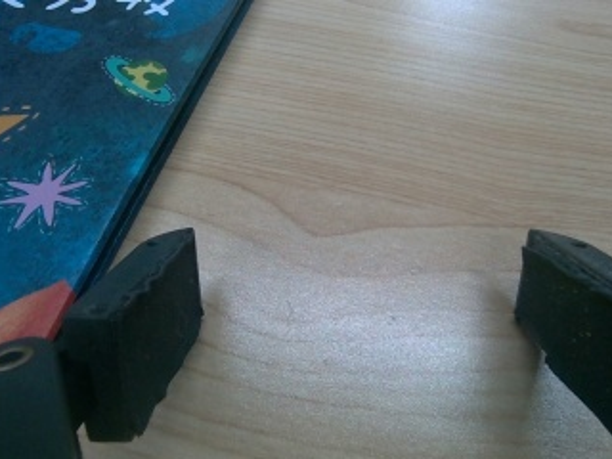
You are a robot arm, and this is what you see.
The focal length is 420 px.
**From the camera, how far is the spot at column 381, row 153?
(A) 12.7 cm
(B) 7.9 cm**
A

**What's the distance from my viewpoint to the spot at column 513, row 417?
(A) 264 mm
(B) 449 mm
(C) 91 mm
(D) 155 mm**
C

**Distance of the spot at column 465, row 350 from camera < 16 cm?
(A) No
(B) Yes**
B

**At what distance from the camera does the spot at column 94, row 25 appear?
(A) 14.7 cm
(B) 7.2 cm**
A

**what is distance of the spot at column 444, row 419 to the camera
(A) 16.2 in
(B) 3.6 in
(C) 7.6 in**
B

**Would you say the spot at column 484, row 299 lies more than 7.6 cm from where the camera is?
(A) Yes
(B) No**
A

